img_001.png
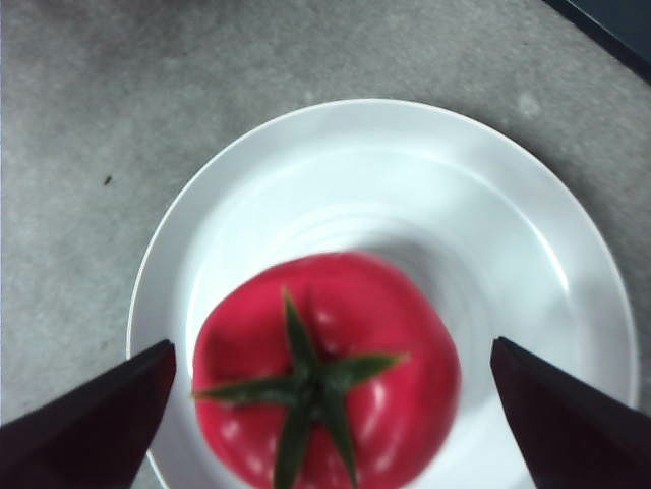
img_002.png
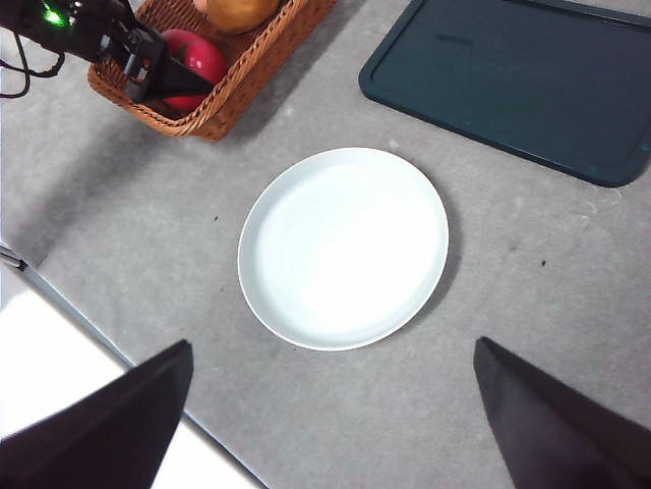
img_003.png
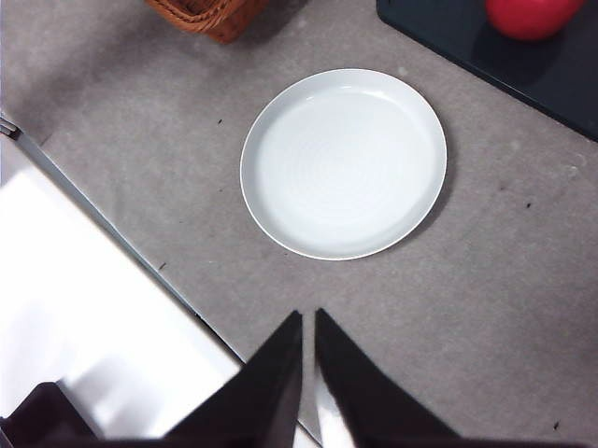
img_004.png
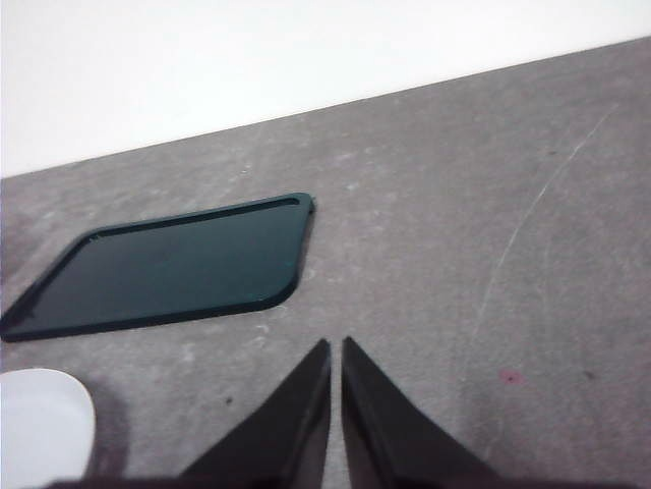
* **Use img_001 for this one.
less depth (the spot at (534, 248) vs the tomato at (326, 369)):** The tomato at (326, 369).
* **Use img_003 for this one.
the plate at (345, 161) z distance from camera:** 39.3 centimetres.
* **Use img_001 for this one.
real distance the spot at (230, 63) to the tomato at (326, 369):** 15.1 centimetres.
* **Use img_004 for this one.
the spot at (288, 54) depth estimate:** 66.2 centimetres.
